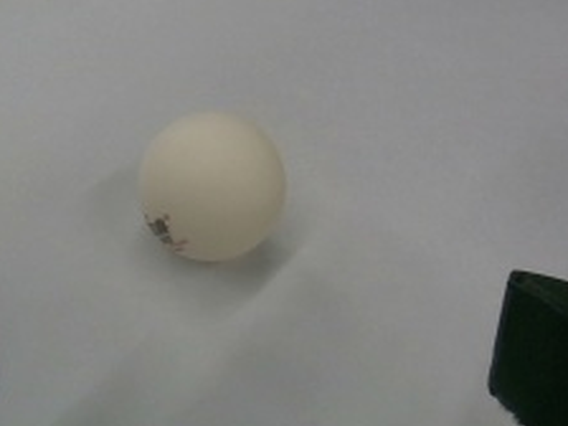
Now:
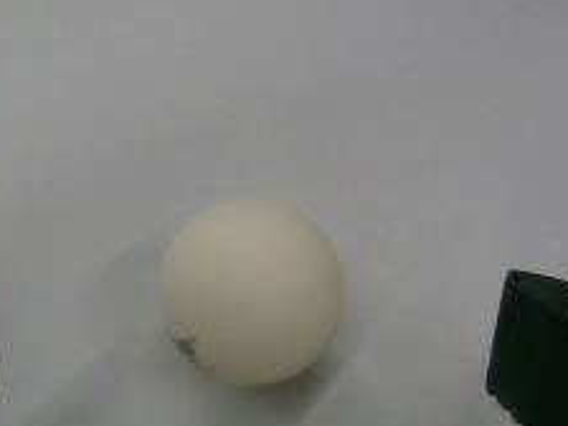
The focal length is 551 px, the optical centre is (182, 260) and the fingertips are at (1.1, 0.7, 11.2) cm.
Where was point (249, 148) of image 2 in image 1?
[215, 93]
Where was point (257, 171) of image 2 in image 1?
[222, 111]
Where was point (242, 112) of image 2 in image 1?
[209, 65]
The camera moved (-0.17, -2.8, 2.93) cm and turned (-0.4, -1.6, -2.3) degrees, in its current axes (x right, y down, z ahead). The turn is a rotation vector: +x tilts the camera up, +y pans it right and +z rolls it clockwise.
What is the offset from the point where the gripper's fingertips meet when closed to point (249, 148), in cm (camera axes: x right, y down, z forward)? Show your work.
In image 1: (215, 93)
Lens distortion: small
With the camera's turn undone = (215, 93) rotated by (0.4, 1.6, 2.3) degrees = (237, 90)
Shift in y = 90 - 148 = -58 px
Pixels from centre = 90 - 260 = -170 px
Depth = (focal length · move down - pixels from centre · move ahead) / shift = (551 · (-2.8) - (-170) · 2.93) / (-58) = (-1542.8 - (-498.1)) / (-58) = -1044.7 / (-58) = 18.0 cm
Right of the camera = (x - centre x) · depth / focal length = (249 - 182) · 18.0 / 551 = 2.2 cm
Down from the camera = (y - centre y) · depth / focal length = (148 - 260) · 18.0 / 551 = -3.7 cm
From the fingertips = (right, down, depth) - fingertips = (2.2, -3.7, 18.0) - (1.1, 0.7, 11.2) = (1.1, -4.4, 6.8) cm
Between the fingers? no
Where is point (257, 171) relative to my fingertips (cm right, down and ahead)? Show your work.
In image 1: (222, 111)
Lens distortion: small
With the camera's turn undone = (222, 111) rotated by (0.4, 1.6, 2.3) degrees = (244, 109)
Shift in y = 109 - 171 = -62 px
Pixels from centre = 109 - 260 = -151 px
Depth = (focal length · move down - pixels from centre · move ahead) / shift = (551 · (-2.8) - (-151) · 2.93) / (-62) = (-1542.8 - (-442.43)) / (-62) = -1100.37 / (-62) = 17.7 cm
Right of the camera = (x - centre x) · depth / focal length = (257 - 182) · 17.7 / 551 = 2.4 cm
Down from the camera = (y - centre y) · depth / focal length = (171 - 260) · 17.7 / 551 = -2.9 cm
From the fingertips = (right, down, depth) - fingertips = (2.4, -2.9, 17.7) - (1.1, 0.7, 11.2) = (1.3, -3.6, 6.5) cm
Between the fingers? no
